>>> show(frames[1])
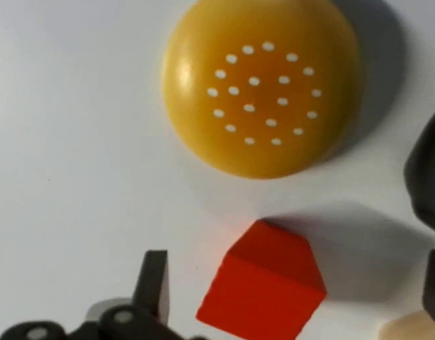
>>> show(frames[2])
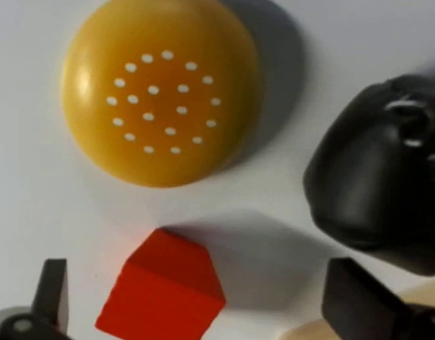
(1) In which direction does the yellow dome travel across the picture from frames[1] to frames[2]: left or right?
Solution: left
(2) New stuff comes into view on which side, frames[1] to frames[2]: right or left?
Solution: right
